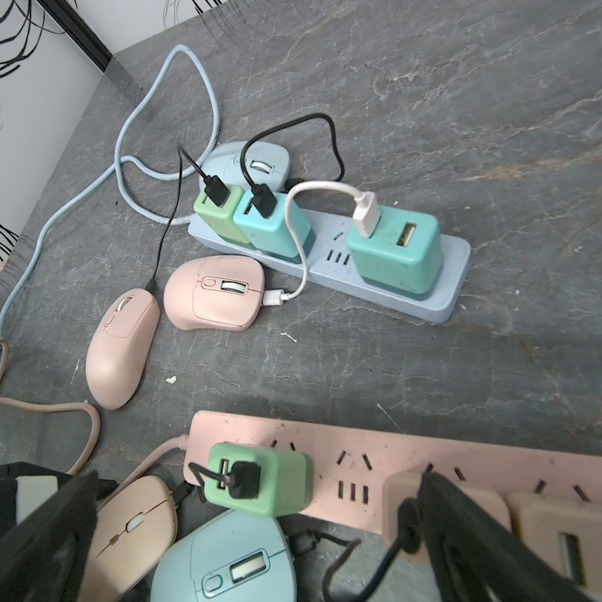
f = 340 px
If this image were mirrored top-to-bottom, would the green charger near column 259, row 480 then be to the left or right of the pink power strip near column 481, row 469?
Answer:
Left
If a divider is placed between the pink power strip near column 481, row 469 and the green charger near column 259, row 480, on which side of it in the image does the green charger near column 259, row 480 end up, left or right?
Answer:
Left
